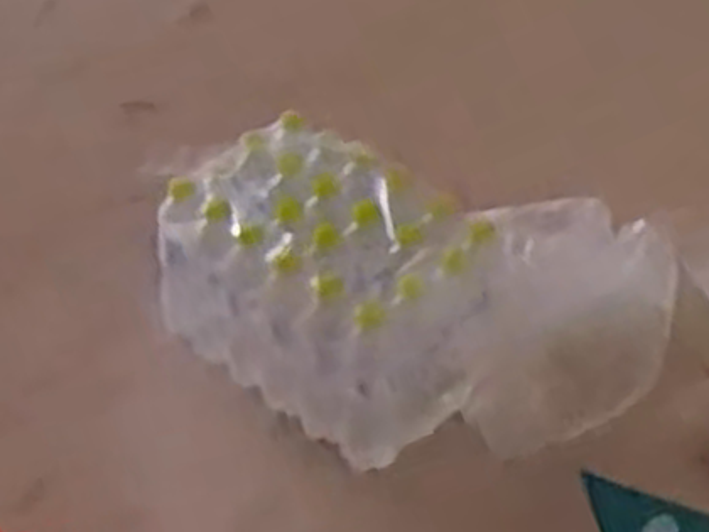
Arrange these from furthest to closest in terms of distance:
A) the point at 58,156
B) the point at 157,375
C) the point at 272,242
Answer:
the point at 58,156 → the point at 157,375 → the point at 272,242

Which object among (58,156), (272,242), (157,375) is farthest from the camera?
(58,156)

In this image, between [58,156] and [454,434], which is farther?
[58,156]

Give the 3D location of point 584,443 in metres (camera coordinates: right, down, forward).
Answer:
(0.275, 0.211, 1.549)

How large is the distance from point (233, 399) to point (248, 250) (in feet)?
0.843

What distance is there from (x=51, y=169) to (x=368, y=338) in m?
0.670

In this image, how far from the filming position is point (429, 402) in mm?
1555

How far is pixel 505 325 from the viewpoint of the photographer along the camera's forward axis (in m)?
1.572

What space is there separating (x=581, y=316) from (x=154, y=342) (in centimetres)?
57.0

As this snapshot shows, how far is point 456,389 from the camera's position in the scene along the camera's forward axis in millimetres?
1557

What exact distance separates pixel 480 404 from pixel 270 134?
0.421 m

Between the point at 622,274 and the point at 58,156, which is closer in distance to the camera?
the point at 622,274

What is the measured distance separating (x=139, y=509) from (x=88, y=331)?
1.193ft

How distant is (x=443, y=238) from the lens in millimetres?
1530

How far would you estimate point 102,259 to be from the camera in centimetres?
183.8

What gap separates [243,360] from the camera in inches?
64.14

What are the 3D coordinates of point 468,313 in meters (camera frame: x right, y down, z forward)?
(0.137, 0.057, 1.563)

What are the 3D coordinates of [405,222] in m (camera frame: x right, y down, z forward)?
(0.060, -0.051, 1.521)

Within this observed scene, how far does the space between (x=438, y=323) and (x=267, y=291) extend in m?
0.213

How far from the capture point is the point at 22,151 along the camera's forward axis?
1.977 metres

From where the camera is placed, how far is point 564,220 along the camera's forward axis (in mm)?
1604

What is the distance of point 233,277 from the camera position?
1.511m
